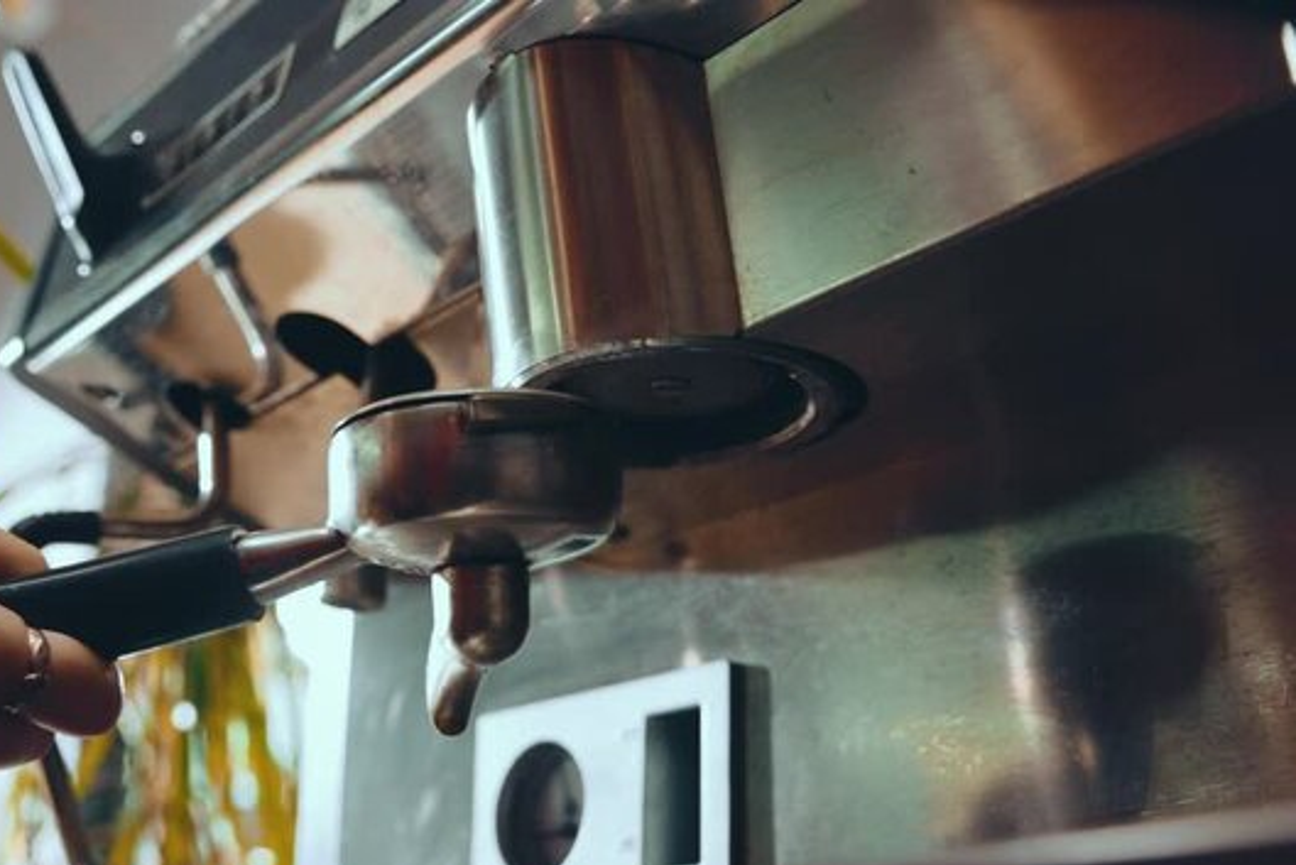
The metal lever at (72, 162) lies at roughly 34.8in from the camera.
In camera coordinates, the black rubber grip at (140, 596) has a depth of 26.5in.
The image puts the portafilter at a depth of 25.0in.
